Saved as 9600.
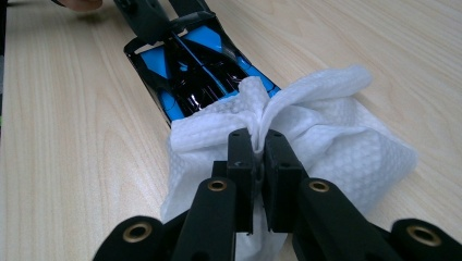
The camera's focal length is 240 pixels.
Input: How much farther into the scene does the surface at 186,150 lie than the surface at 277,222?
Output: approx. 1.0 inches
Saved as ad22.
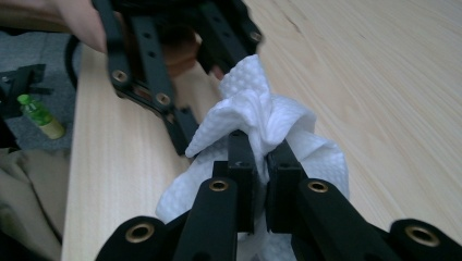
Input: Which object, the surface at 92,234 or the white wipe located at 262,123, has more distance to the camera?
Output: the surface at 92,234
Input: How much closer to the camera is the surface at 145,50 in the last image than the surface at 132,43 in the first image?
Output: 1.5 inches
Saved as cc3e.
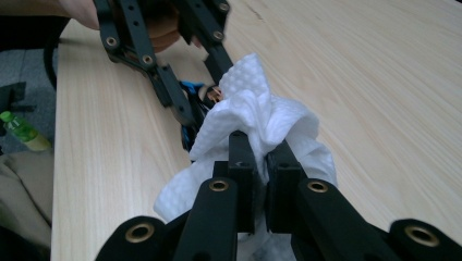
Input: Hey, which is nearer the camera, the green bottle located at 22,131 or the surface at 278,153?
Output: the surface at 278,153
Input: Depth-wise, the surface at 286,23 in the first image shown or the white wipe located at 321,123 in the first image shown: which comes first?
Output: the white wipe located at 321,123 in the first image shown
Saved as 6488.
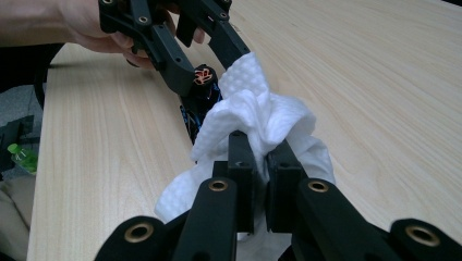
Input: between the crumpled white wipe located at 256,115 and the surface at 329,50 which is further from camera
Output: the surface at 329,50
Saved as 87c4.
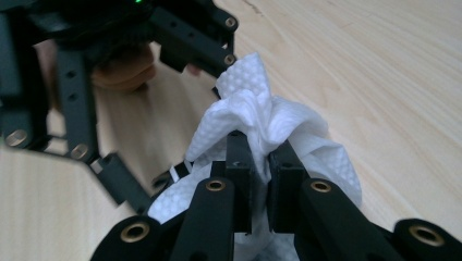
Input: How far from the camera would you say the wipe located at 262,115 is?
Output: approx. 3.7 inches
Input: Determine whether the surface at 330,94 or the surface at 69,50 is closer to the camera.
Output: the surface at 69,50
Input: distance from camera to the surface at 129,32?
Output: approx. 4.8 inches
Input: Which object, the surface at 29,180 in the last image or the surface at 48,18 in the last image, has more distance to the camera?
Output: the surface at 29,180 in the last image
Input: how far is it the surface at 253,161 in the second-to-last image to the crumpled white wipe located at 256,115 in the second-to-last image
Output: approx. 0.9 inches
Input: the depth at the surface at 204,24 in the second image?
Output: approx. 5.6 inches
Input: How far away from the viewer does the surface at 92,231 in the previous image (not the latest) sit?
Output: approx. 6.4 inches
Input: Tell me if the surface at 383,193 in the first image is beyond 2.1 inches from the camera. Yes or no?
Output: yes
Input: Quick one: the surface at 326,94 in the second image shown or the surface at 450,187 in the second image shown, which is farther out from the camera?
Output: the surface at 326,94 in the second image shown
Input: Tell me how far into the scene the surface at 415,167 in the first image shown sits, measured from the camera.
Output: approx. 5.0 inches
